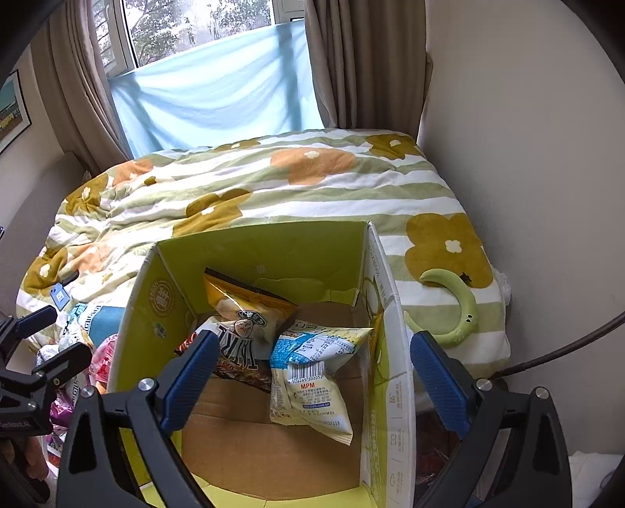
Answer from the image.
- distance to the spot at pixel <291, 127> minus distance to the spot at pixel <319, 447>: 99.9 cm.
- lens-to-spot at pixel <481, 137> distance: 57.8 cm.
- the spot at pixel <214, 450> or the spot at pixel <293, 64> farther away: The spot at pixel <293, 64>.
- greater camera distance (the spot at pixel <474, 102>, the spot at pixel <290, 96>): The spot at pixel <290, 96>.
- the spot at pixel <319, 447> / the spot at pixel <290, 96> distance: 140.5 cm.
